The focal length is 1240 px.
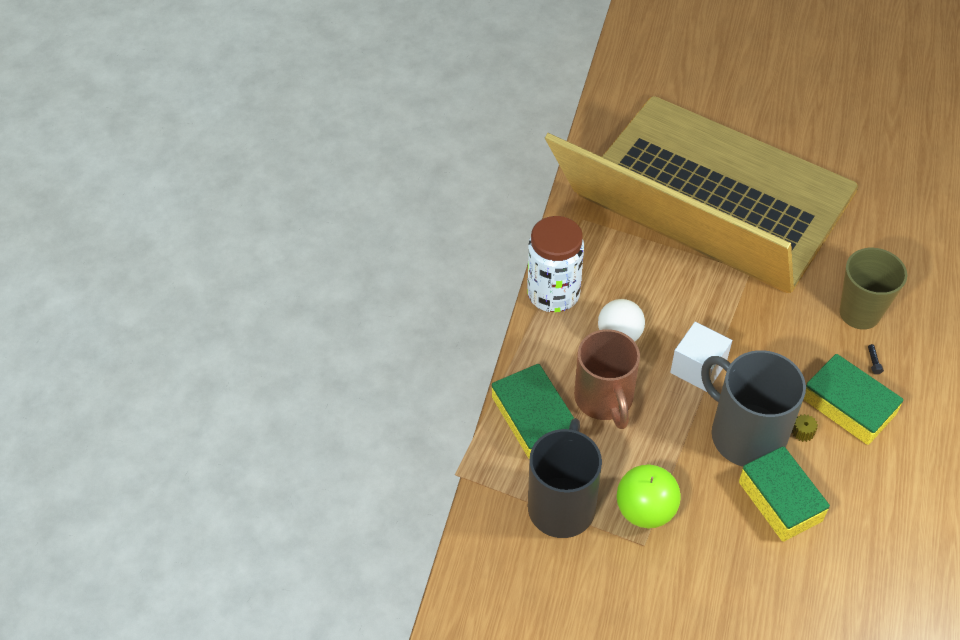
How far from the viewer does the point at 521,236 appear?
244.4cm

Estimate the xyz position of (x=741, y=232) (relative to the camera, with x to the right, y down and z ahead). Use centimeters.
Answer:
(29.9, -10.0, 142.0)

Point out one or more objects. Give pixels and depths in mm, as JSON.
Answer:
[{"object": "mug", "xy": [606, 362], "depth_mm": 1488}, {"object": "jar", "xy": [555, 264], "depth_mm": 1479}]

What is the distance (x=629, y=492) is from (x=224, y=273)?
1.27 metres

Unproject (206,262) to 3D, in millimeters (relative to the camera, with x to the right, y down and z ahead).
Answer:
(-531, -112, 2415)

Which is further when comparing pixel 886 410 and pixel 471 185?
pixel 471 185

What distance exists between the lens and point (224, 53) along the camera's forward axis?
9.081 feet

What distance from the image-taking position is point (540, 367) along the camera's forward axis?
58.09 inches

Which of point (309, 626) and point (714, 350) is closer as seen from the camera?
point (714, 350)

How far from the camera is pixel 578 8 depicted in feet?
9.32

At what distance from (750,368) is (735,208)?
31.0cm

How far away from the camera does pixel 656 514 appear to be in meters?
1.34

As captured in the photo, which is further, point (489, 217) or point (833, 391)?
point (489, 217)

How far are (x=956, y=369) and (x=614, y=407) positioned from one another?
0.43m

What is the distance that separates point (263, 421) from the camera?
2200 millimetres

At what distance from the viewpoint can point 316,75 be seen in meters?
2.72

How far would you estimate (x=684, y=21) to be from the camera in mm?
1882

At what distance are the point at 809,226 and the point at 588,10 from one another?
135.8 centimetres
